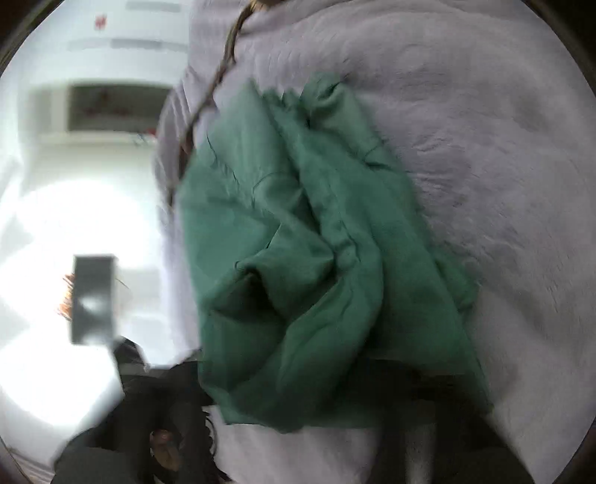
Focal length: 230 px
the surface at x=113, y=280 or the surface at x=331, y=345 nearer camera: surface at x=331, y=345
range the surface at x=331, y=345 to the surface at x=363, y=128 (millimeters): 126
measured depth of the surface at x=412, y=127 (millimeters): 100
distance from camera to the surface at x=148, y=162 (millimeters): 1769
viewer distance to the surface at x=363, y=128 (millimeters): 124
